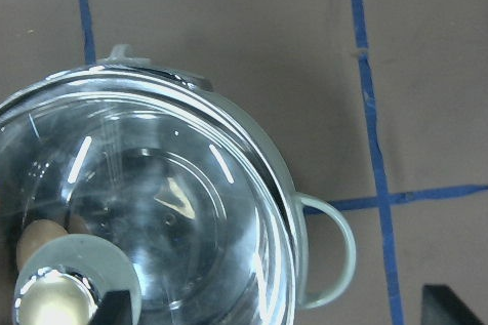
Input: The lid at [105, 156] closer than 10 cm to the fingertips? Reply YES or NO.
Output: NO.
